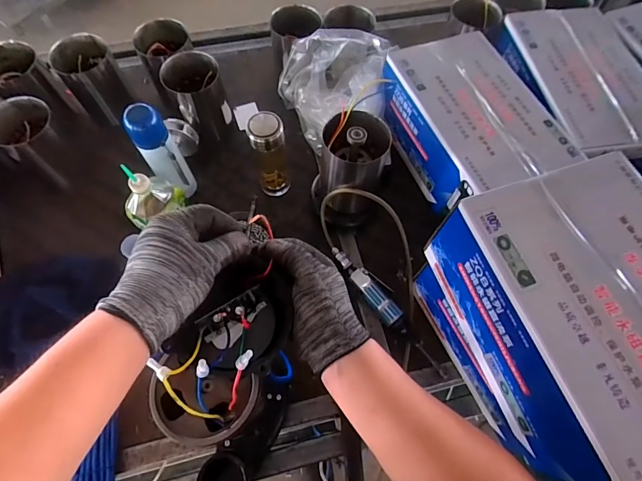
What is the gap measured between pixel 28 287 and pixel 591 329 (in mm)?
911

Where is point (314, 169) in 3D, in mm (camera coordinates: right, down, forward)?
(-16, -167, 873)

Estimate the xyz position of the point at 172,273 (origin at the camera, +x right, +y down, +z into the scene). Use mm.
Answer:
(-122, 27, 304)

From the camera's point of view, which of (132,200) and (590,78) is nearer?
(132,200)

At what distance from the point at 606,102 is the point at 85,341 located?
0.971 m

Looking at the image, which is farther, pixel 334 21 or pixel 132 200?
pixel 334 21

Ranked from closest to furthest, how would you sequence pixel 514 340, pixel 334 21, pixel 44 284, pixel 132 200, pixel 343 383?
pixel 343 383 → pixel 514 340 → pixel 132 200 → pixel 44 284 → pixel 334 21

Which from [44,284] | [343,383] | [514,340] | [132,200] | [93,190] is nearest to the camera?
[343,383]

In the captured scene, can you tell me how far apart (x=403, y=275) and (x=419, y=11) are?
868mm

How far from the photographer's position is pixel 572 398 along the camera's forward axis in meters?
0.368

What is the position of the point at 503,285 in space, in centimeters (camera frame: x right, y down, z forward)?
(20.3, 5.0, 41.6)

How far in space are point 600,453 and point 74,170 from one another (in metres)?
1.072

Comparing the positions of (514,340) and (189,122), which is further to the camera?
(189,122)

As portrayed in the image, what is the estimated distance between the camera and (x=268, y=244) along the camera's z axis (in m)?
0.401

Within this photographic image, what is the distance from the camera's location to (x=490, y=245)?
42.4cm

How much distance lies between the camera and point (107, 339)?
0.273 meters

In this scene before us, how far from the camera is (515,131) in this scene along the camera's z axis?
71.2 cm

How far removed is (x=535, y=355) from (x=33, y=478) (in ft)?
1.459

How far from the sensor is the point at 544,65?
795 millimetres

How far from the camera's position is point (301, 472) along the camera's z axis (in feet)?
4.258

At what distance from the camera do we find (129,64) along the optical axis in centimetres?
94.2

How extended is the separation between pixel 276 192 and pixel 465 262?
478mm

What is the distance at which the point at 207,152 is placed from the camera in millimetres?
892
